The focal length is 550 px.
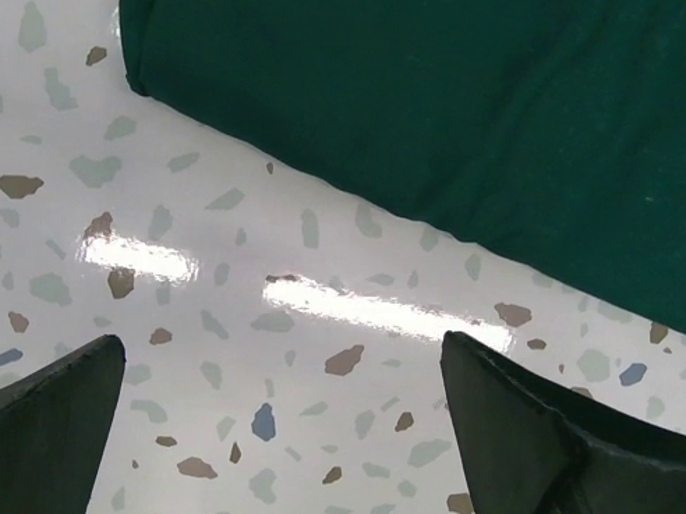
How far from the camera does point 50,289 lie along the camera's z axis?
0.247 metres

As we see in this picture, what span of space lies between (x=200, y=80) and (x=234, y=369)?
0.139m

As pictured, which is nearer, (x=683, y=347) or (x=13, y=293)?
(x=13, y=293)

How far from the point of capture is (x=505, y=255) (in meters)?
0.270

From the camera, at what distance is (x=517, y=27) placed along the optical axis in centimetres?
24.3

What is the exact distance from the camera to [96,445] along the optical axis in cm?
12.5

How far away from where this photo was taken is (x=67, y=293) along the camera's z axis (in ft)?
0.814

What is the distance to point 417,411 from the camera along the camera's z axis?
0.289 meters

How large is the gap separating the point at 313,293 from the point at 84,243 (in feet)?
0.358

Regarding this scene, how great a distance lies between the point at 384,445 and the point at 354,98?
7.05 inches

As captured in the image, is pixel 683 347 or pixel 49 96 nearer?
pixel 49 96

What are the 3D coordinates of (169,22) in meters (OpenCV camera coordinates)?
(-0.072, -0.097, 0.219)

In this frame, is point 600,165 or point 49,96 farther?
point 600,165

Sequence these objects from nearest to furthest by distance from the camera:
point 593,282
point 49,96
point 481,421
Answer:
1. point 481,421
2. point 49,96
3. point 593,282

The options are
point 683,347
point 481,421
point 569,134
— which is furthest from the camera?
point 683,347

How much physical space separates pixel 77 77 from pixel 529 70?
20.0 cm

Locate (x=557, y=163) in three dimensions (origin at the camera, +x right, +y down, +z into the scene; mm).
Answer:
(101, -44, 261)

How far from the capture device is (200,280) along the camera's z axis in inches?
10.05

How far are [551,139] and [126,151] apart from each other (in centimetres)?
19.5

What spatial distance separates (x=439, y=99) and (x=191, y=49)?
0.364 ft

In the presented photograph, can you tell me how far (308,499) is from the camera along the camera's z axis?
29.4 centimetres

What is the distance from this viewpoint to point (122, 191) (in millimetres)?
240

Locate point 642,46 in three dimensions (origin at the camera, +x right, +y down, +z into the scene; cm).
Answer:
(13.5, -9.5, 25.1)
